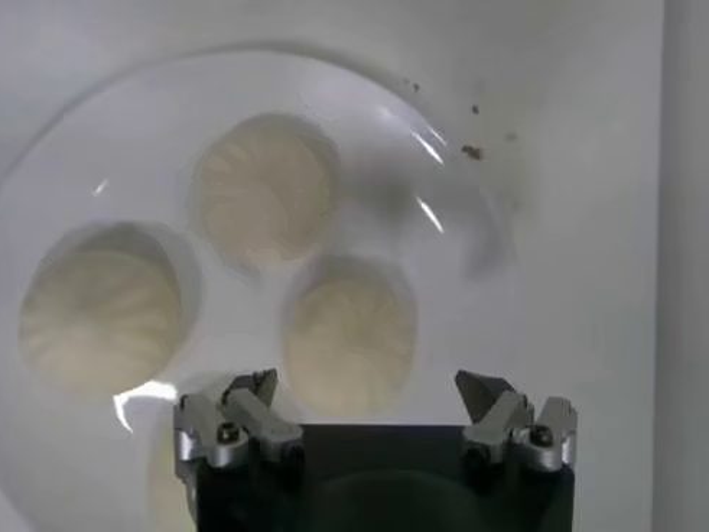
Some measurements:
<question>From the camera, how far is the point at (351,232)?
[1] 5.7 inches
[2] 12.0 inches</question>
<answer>2</answer>
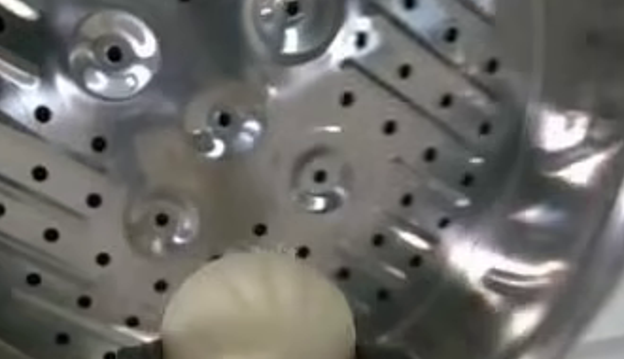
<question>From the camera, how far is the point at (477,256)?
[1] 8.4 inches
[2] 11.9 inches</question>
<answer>2</answer>
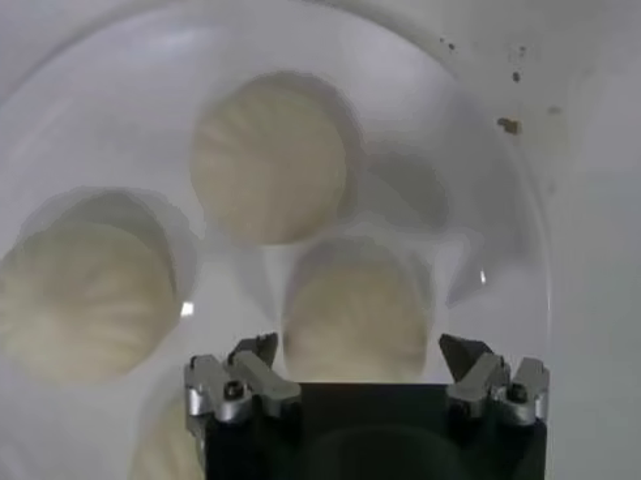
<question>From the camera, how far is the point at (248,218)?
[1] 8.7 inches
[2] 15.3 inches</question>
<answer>1</answer>
